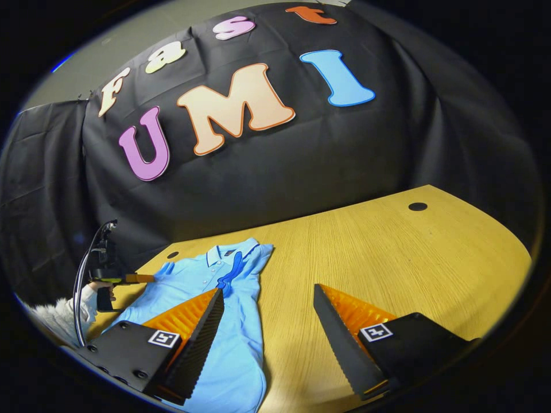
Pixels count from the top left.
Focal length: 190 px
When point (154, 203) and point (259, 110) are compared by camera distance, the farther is point (154, 203).
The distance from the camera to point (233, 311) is 10 in.
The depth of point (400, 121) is 18 in.
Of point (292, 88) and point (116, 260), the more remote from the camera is point (116, 260).
